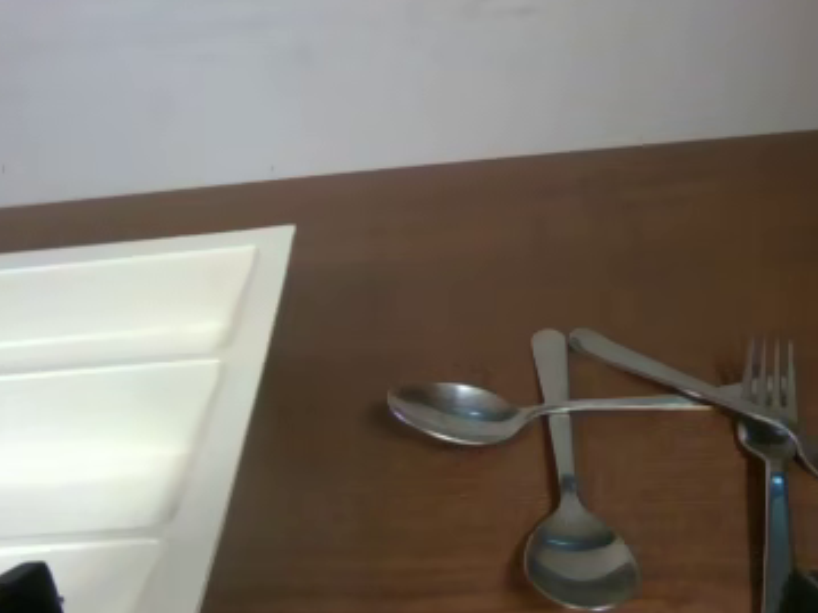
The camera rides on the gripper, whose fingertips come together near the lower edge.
Q1. From the wrist camera view, how far is the spoon handle located at <547, 345> from the fingertips?
A: 77.2 centimeters B: 31.0 centimeters C: 48.9 centimeters
A1. B: 31.0 centimeters

